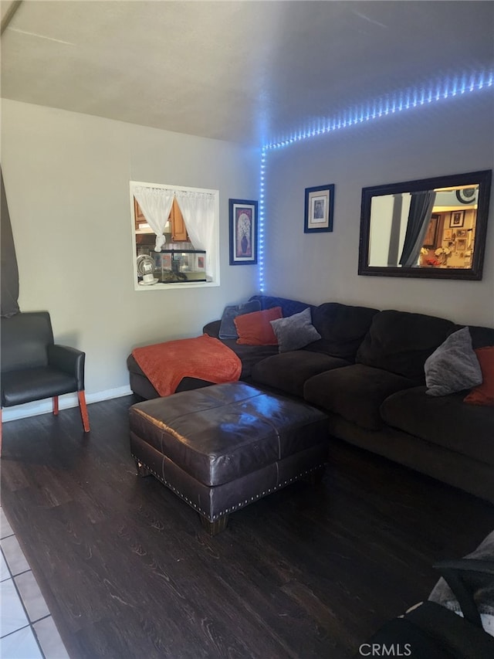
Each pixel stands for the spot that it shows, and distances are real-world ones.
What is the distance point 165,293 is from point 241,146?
1837 millimetres

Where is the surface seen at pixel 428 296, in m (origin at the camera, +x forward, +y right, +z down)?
(3.38, 1.47, -0.27)

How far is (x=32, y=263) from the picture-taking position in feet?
11.1

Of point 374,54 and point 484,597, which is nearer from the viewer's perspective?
point 484,597

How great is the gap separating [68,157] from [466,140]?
3.11m

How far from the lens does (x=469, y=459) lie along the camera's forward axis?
89.9 inches

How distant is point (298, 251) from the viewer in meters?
4.46

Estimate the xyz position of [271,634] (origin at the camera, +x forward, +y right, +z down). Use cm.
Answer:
(153, 9, 112)

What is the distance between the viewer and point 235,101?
317 cm

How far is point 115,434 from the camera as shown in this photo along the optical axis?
3178 millimetres

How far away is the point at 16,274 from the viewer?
3.24 m

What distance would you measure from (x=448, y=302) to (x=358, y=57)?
6.07 ft

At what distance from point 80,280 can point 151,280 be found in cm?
74

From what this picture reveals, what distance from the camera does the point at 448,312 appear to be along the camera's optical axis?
327cm

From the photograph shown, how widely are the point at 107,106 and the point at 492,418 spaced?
3.44 meters

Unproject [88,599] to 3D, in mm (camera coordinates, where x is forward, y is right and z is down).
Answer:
(1681, -641, 1089)

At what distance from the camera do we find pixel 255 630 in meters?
1.54

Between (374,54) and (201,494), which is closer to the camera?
(201,494)

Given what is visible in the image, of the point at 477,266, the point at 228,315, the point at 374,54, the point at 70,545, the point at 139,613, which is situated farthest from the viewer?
the point at 228,315

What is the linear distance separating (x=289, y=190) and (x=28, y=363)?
10.0ft

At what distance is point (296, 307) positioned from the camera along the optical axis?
425cm

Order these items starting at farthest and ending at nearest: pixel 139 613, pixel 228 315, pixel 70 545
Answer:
pixel 228 315 → pixel 70 545 → pixel 139 613

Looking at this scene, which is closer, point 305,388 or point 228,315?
point 305,388
